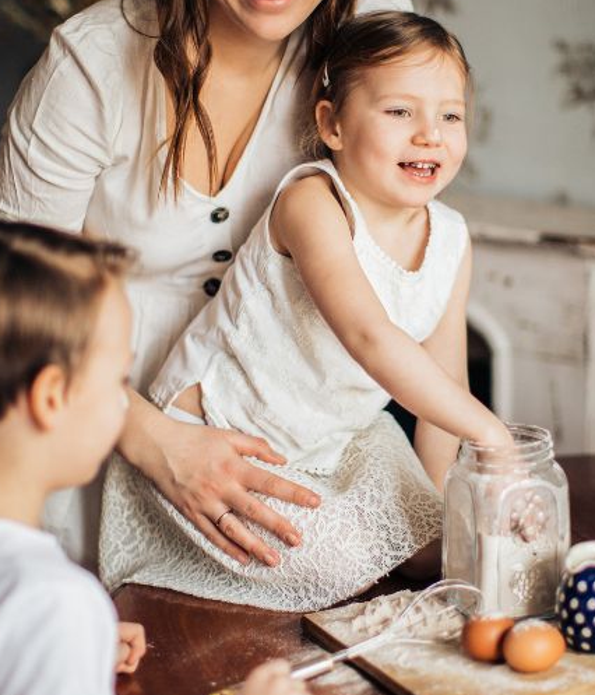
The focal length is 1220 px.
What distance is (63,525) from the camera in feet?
5.60

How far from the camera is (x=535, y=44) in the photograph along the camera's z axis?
106 inches

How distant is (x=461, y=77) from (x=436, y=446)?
481 mm

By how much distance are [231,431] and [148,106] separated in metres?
0.46

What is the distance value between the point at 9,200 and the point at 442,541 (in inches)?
29.3

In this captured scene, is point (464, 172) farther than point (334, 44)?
Yes

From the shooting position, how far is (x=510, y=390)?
2.54 meters

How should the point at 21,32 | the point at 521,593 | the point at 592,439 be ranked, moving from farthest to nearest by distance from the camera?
the point at 21,32
the point at 592,439
the point at 521,593

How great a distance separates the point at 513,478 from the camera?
3.96 ft

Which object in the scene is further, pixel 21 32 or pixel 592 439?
pixel 21 32

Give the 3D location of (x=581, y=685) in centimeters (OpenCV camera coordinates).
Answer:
(25, 29, 106)

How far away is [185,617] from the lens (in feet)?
4.25

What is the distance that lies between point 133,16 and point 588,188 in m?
1.37

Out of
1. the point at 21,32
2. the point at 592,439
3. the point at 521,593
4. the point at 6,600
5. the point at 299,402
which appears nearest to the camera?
the point at 6,600

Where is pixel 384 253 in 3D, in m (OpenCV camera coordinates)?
(0.11, -0.12, 1.51)

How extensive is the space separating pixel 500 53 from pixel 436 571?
169cm

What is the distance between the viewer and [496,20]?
2.72 meters

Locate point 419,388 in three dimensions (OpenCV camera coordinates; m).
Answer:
(0.13, 0.04, 1.33)

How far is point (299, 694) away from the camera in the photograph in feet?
3.09

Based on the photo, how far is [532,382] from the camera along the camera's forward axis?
2.49 m

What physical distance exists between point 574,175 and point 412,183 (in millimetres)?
1341

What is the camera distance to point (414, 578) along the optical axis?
135 centimetres

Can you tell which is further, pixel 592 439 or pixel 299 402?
pixel 592 439
